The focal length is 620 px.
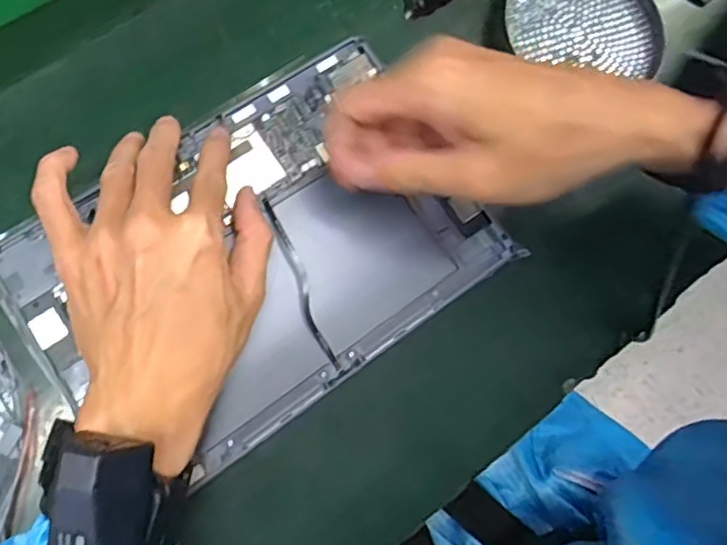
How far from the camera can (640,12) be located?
44.7 cm

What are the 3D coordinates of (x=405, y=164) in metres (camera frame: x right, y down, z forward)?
(0.019, -0.052, 0.291)

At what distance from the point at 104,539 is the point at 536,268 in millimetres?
303

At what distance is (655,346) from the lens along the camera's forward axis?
1.341 meters

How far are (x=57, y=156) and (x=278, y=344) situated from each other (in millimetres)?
157

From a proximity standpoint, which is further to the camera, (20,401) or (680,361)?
(680,361)

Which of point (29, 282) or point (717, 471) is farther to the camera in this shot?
point (717, 471)

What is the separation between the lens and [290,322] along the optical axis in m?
0.360

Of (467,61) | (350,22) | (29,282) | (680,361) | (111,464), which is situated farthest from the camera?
(680,361)

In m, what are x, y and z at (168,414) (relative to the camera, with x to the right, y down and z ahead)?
(-0.089, 0.064, 0.283)

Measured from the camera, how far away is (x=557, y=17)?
17.08 inches

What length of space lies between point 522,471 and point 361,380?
0.198 meters

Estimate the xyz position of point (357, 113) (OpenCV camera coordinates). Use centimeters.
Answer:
(-0.3, -7.6, 28.8)

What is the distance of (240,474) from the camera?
0.389 m

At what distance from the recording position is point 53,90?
1.189 ft

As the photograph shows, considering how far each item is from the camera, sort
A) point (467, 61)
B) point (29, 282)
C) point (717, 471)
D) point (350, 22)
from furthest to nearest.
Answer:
point (350, 22), point (717, 471), point (29, 282), point (467, 61)

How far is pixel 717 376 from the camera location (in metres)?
1.317

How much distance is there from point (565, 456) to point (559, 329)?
0.514 ft

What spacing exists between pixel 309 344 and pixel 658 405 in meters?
1.119

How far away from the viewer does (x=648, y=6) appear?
1.449 feet

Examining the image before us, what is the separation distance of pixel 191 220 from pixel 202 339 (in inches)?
2.21

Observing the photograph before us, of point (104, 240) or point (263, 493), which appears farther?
point (263, 493)

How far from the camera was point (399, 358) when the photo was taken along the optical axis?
407 millimetres
